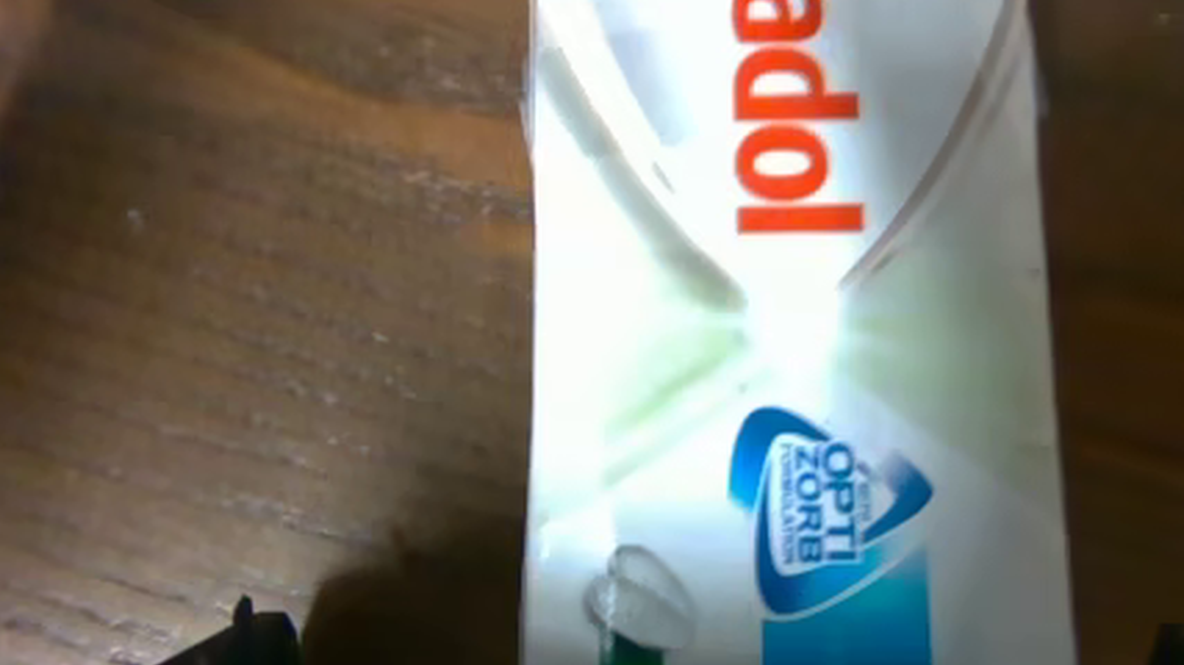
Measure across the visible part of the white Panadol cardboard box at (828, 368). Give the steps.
Actual size ≈ 4.7 cm
Edge pixels: (536, 368), (1049, 368)
Apparent size = 1049 - 536 = 513 px
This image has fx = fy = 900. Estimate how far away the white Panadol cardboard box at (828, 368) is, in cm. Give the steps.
Distance = focal length · actual size / apparent size = 900 · 4.7 / 513 = 8.2 cm
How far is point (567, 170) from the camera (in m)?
0.084
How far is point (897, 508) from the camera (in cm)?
7.9
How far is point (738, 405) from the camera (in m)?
0.080
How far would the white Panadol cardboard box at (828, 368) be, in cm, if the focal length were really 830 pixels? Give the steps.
Distance = focal length · actual size / apparent size = 830 · 4.7 / 513 = 7.6 cm
